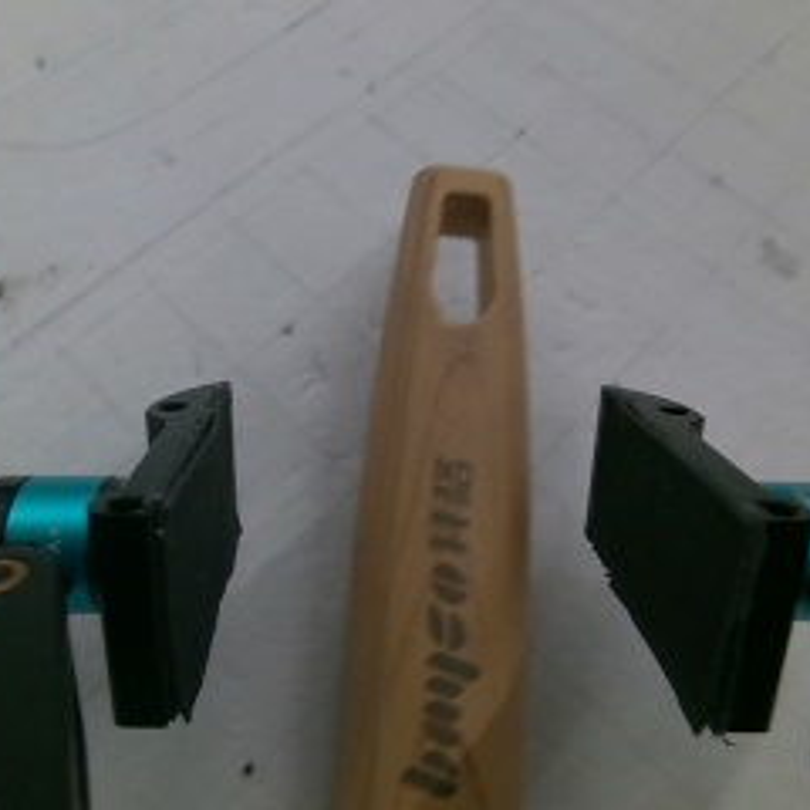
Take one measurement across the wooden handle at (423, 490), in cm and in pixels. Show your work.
Actual span ≈ 2.2 cm
Edge pixels: (361, 487), (527, 495)
Span in the image = √((527 - 361)² + (495 - 487)²) = 166 px
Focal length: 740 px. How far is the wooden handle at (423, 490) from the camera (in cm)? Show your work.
Distance from the camera = focal length × actual span / span in the image = 740 × 2.2 / 166 = 9.8 cm
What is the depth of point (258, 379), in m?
0.129
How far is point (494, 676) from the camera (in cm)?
8.8
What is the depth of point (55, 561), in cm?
6.9
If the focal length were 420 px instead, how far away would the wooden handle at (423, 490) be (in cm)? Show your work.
Distance from the camera = focal length × actual span / span in the image = 420 × 2.2 / 166 = 5.6 cm
